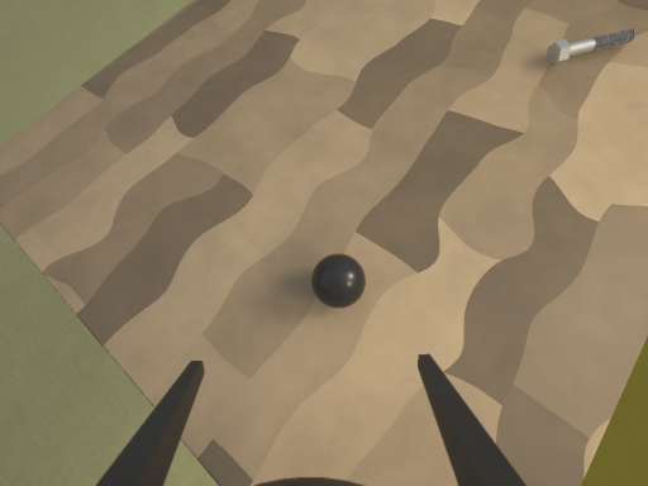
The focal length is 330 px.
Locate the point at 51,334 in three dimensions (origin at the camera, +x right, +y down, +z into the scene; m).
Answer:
(-0.898, 0.302, 1.082)

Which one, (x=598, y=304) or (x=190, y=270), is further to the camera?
(x=190, y=270)

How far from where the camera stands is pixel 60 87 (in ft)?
5.452

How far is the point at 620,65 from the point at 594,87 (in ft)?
0.135

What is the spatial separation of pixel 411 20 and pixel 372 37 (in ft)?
0.168

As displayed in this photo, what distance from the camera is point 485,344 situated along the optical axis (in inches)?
8.95

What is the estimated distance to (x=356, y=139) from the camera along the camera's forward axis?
32.0 centimetres

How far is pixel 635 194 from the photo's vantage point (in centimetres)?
25.9

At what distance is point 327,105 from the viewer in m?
0.345

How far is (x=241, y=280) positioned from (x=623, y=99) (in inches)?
14.90

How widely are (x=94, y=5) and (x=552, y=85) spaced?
8.624ft

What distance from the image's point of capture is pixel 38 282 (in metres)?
1.176

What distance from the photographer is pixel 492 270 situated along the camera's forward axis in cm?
24.9

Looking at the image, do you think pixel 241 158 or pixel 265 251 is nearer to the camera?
pixel 265 251

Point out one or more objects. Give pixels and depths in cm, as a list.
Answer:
- ball (338, 280): 22.1 cm
- bolt (584, 47): 31.5 cm

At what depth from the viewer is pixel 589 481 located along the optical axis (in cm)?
69.5

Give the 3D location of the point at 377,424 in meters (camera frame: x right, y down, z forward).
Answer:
(0.035, 0.119, 0.216)

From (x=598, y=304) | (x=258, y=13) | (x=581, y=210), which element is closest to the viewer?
(x=598, y=304)
